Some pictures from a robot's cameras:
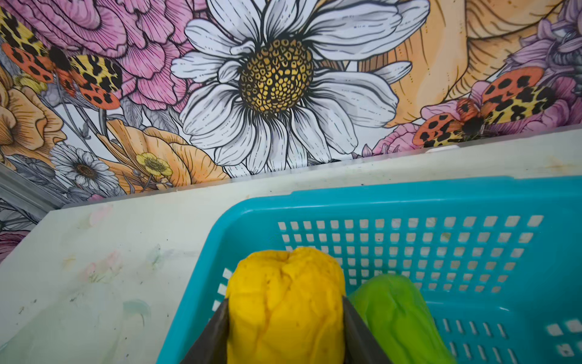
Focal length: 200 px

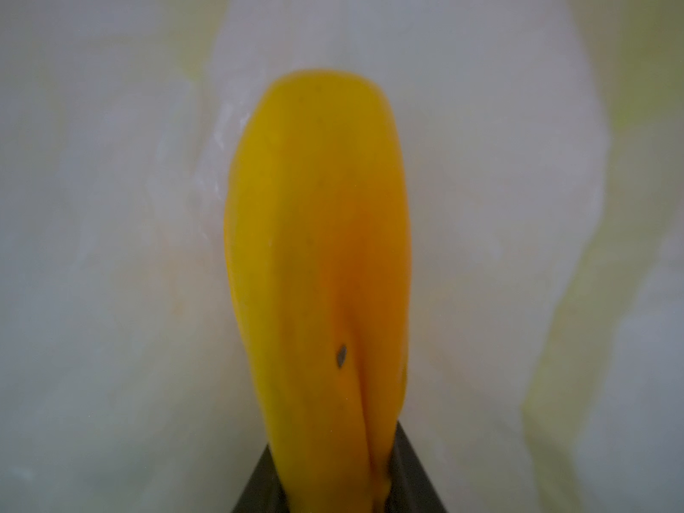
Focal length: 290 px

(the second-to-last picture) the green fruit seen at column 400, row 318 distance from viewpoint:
4.9 inches
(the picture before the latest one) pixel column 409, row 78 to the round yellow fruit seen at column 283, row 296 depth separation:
6.8 inches
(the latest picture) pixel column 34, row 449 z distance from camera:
3.0 inches
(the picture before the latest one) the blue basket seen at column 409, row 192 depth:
5.3 inches
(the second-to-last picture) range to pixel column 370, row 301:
5.3 inches
